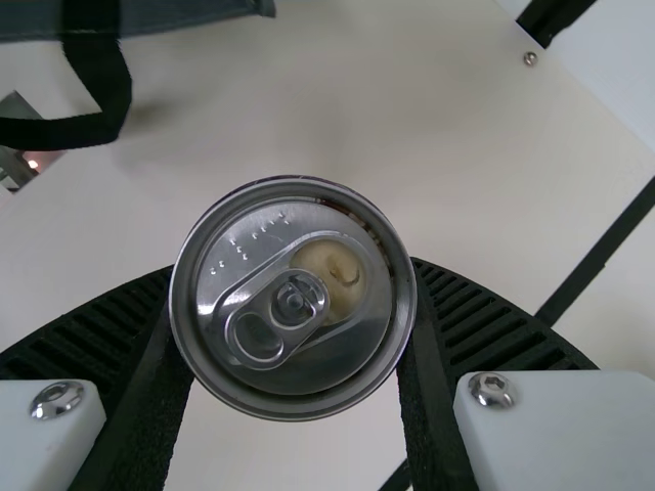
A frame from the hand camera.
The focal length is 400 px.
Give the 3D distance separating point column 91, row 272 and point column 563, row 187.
~41.9 centimeters.
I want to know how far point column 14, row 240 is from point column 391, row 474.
~36.4 centimeters.
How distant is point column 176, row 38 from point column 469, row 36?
~26.8 centimeters.
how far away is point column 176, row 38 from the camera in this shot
~35.3 centimeters.
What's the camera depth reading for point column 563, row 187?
~36.6 centimeters.
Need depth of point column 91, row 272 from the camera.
~32.7 centimeters.
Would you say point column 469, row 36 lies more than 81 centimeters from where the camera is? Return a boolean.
False
